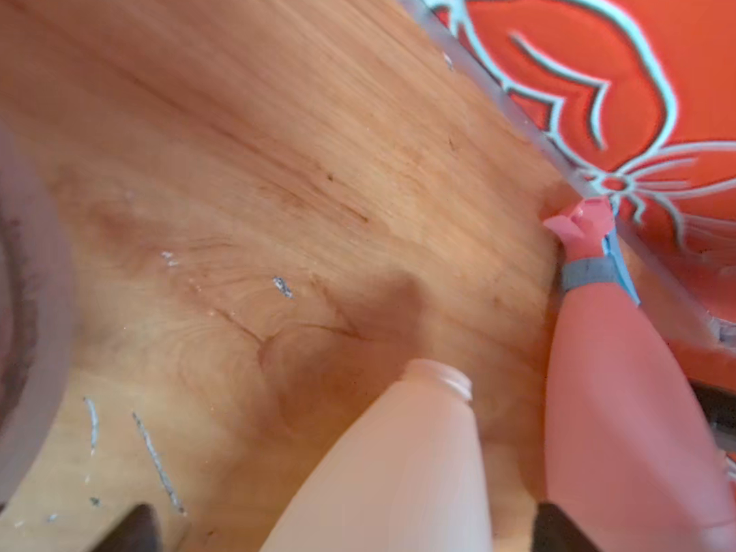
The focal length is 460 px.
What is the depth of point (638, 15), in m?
0.226
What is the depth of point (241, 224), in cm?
15.3
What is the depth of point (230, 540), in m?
0.148
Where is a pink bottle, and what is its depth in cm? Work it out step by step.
Pixel: (635, 472)
Edge pixels: (546, 428), (682, 373)
Size in the image = √((682 - 546)² + (428 - 373)²) = 147 px
Actual size ≈ 7.5 cm
Depth = focal length · actual size / size in the image = 460 · 7.5 / 147 = 23.5 cm
